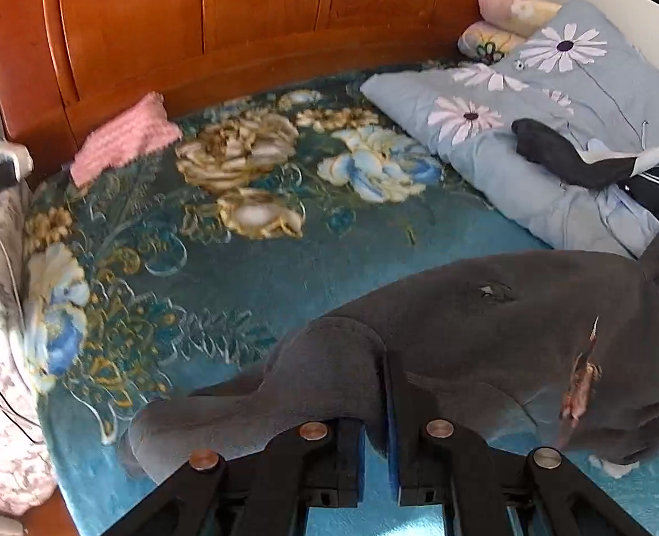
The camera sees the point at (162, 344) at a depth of 12.5 inches.
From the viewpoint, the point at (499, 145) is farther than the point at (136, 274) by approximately 3.5 inches.
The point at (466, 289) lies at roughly 6.0 inches from the camera.
